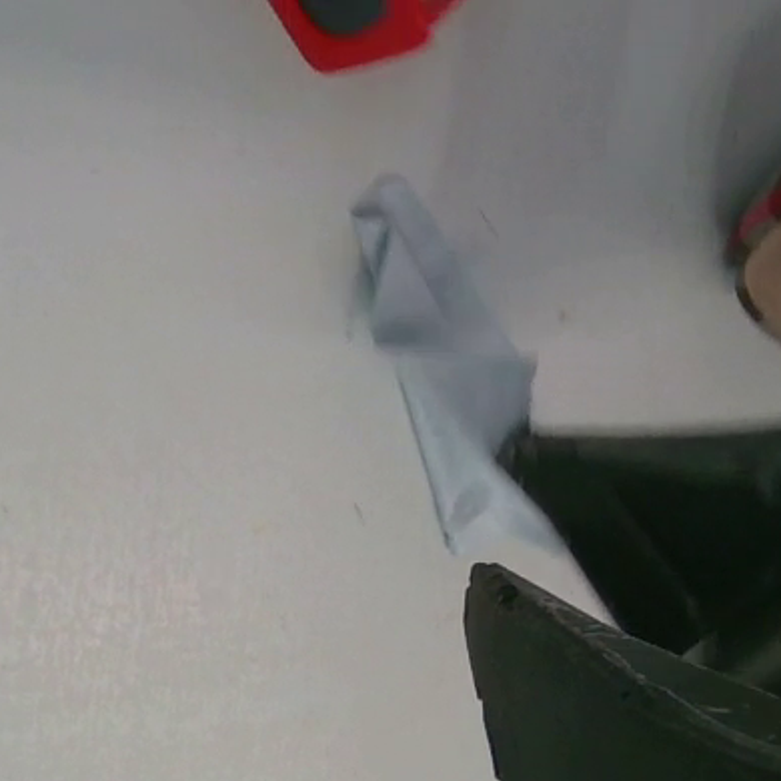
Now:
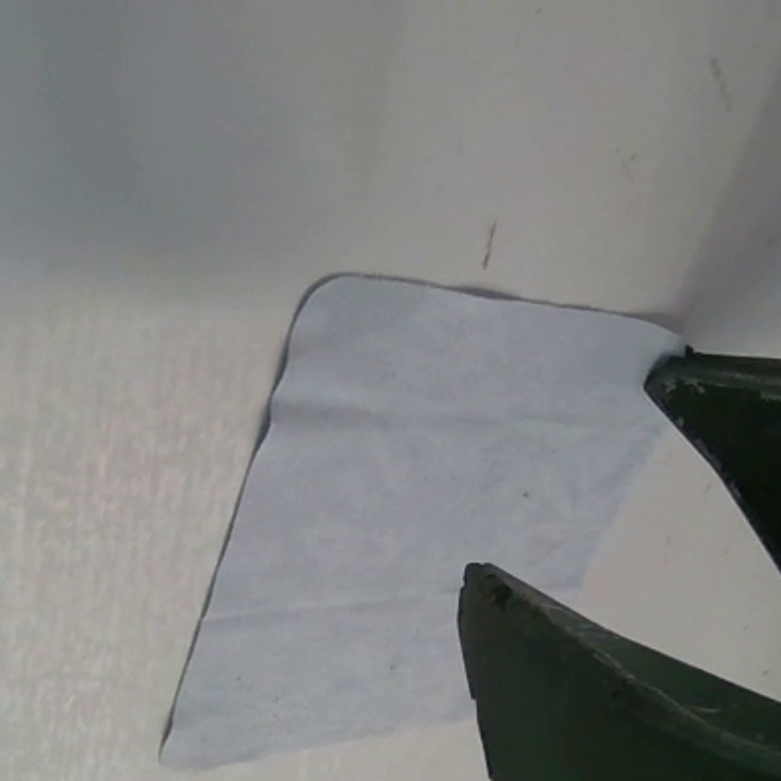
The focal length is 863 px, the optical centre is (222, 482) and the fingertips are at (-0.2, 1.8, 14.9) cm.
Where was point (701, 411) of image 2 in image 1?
[535, 470]
